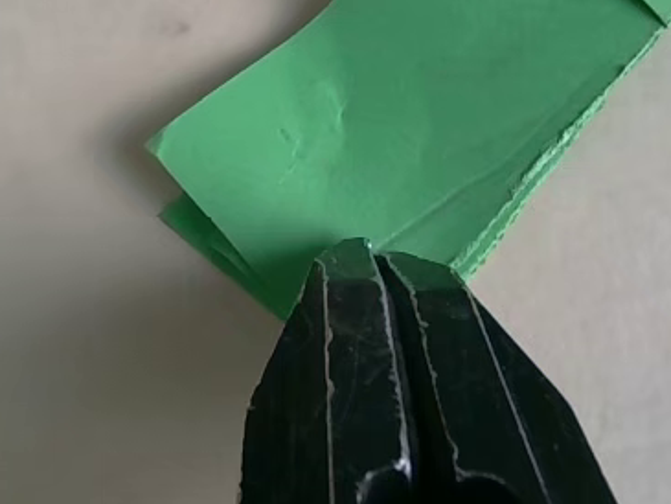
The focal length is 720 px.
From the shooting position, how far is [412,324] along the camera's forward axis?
7.6 cm

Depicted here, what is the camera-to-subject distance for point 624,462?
112 millimetres

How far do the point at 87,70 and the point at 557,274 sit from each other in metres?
0.082

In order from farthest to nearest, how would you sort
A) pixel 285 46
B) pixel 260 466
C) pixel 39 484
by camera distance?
pixel 285 46
pixel 39 484
pixel 260 466

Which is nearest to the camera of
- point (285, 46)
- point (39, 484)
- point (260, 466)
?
point (260, 466)

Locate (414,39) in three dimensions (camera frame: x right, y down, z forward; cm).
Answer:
(1.3, -3.5, 11.5)

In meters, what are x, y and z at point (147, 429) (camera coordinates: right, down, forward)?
(-0.025, 0.023, 0.097)

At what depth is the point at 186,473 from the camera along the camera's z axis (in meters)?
0.095

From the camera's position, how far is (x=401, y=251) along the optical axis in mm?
108

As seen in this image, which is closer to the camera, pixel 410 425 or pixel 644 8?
pixel 410 425

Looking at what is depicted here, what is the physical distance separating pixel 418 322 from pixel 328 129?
0.046 metres

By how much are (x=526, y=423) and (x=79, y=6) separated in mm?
94

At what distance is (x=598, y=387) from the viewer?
114mm

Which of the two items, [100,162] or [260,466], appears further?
[100,162]

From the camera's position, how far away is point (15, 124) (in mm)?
107

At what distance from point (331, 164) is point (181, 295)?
3.0 cm

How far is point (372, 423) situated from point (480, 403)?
1.1 centimetres

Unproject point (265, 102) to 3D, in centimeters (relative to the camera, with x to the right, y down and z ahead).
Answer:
(-1.1, -2.3, 11.1)

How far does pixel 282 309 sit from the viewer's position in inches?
4.14

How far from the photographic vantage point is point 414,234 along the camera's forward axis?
4.30 inches

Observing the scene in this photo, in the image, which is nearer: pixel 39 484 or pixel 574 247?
pixel 39 484

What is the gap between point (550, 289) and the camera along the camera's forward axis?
0.381ft
